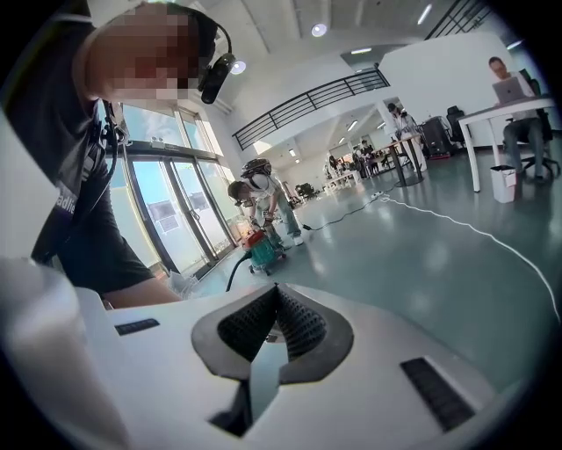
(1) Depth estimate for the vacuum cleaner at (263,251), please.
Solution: Roughly 140.3 centimeters.
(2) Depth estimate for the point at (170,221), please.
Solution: Roughly 190.7 centimeters.
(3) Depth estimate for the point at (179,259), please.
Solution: Roughly 184.2 centimeters.
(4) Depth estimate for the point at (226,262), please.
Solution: Roughly 237.9 centimeters.
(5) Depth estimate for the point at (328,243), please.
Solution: Roughly 141.2 centimeters.
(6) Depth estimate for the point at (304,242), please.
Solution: Roughly 174.5 centimeters.
